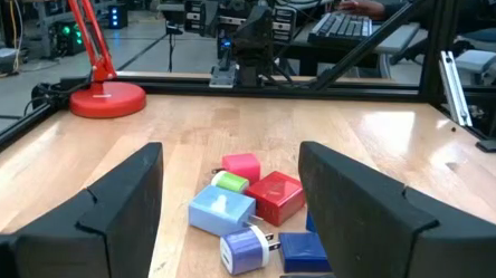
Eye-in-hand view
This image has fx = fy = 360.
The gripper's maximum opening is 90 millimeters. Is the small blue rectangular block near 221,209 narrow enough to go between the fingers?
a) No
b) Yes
b
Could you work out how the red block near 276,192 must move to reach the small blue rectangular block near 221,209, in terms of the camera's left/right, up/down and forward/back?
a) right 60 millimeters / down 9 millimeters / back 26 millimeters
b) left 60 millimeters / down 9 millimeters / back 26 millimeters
b
